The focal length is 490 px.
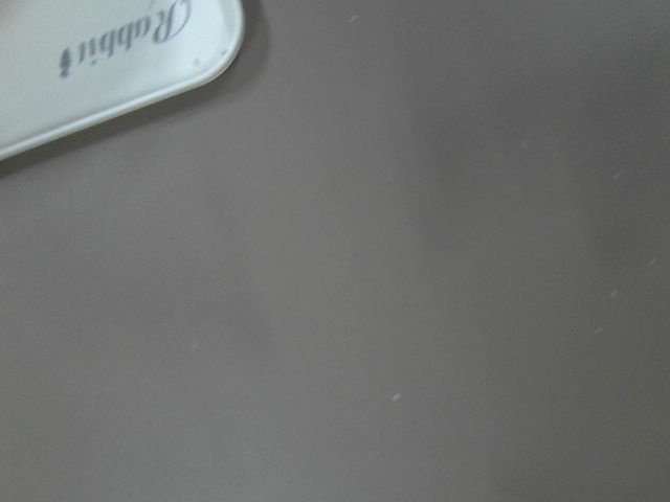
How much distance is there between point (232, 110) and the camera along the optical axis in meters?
0.273

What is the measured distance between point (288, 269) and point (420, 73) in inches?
4.98

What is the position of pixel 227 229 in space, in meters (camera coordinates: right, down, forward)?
(-0.061, -0.014, 0.274)

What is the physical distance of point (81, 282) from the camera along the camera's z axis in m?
0.286

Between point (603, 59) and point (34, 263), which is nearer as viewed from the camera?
point (603, 59)

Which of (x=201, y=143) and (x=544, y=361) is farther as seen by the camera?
(x=201, y=143)

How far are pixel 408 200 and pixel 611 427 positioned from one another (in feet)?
0.504

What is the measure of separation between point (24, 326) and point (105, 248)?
0.232ft

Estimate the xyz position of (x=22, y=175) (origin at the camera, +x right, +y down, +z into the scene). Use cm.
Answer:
(-18.9, -4.8, 29.3)

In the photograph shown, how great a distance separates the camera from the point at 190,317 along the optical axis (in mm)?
276

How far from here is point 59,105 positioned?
280 mm

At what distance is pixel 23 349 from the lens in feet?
0.957

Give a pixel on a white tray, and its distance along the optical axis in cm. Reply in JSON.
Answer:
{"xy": [104, 52], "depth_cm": 27.7}

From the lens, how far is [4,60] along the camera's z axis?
0.286 metres

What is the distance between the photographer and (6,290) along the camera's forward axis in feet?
0.963

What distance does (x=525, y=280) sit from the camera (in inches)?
9.85

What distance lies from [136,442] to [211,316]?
0.087 meters
